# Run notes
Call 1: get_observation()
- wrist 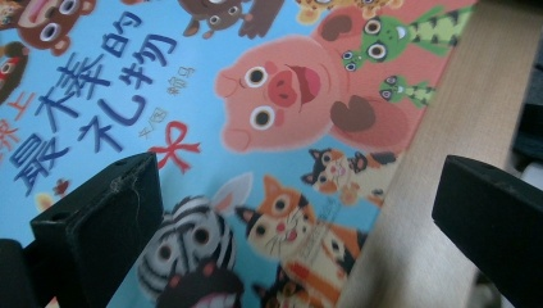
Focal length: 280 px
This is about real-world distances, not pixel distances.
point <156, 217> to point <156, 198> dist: 0.6 centimetres
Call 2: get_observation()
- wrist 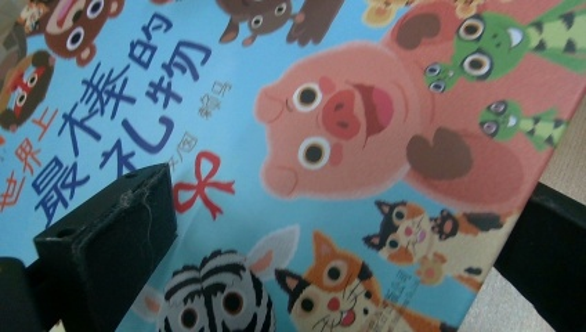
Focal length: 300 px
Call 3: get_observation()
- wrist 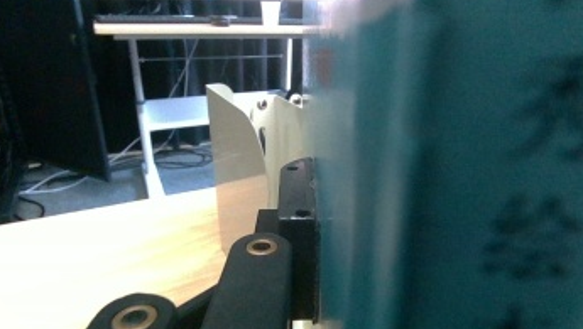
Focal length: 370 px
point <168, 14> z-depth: 169.2 centimetres
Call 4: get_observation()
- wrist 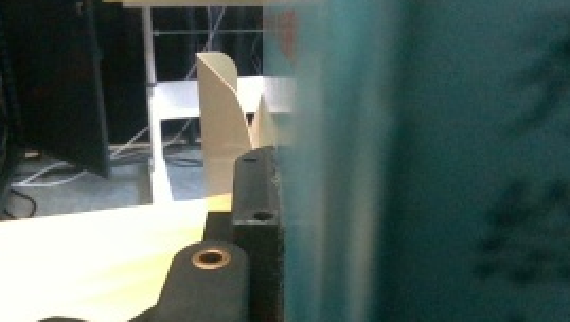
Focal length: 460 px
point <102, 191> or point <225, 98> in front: Point <225, 98>
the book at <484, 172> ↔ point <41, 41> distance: 178.2 centimetres
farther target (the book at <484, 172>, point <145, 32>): Point <145, 32>
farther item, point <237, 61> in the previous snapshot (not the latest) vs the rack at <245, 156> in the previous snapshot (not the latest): Point <237, 61> in the previous snapshot (not the latest)
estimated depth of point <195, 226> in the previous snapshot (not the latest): 42.1 centimetres
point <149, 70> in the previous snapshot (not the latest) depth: 180.7 centimetres
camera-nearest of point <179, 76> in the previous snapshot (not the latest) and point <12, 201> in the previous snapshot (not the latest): Point <12, 201> in the previous snapshot (not the latest)
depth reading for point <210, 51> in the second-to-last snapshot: 190.5 centimetres
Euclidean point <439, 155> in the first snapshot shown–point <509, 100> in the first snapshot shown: 5.6 centimetres
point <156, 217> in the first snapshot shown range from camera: 8.2 centimetres
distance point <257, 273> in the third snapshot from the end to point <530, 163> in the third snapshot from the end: 6.6 centimetres
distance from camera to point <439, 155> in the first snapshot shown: 14.8 centimetres
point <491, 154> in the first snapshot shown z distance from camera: 14.5 centimetres
